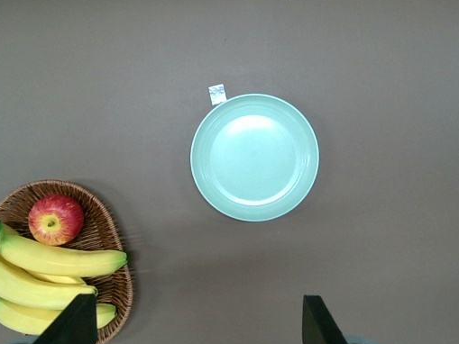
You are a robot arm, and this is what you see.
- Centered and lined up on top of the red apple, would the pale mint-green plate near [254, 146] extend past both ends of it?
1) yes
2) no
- 1
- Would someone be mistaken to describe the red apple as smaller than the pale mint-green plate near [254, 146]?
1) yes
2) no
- 2
